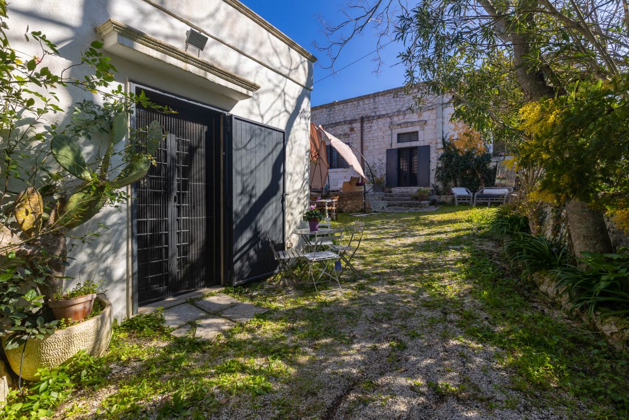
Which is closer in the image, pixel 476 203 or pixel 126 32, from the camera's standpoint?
pixel 126 32

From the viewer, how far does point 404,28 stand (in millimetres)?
3561

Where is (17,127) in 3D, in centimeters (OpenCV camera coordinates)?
(-211, -58, 212)

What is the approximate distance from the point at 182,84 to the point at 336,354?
3191 millimetres

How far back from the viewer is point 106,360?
228 cm

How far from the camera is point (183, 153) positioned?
3596mm

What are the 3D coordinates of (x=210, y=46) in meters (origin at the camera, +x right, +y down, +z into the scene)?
(-1.24, -1.94, 3.57)

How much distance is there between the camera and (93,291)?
7.91 feet

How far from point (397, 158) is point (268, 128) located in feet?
39.0

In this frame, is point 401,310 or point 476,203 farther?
point 476,203

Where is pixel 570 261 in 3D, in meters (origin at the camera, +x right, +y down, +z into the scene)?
(3.03, 0.61, 3.54)

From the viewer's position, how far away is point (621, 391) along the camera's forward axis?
191cm

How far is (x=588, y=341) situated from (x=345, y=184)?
33.8ft

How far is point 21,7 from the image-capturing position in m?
2.18

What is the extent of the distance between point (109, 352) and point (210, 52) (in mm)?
3261

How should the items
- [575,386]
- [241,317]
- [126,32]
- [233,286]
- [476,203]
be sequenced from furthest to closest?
[476,203] > [233,286] > [241,317] > [126,32] > [575,386]

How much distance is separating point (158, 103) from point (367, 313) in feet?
10.6

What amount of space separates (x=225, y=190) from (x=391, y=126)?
514 inches

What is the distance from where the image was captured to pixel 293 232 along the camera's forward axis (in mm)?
4836

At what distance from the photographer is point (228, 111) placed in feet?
12.7

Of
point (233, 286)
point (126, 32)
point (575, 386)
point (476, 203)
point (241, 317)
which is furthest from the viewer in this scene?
point (476, 203)

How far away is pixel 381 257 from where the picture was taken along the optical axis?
18.4 feet

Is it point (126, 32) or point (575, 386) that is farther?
point (126, 32)
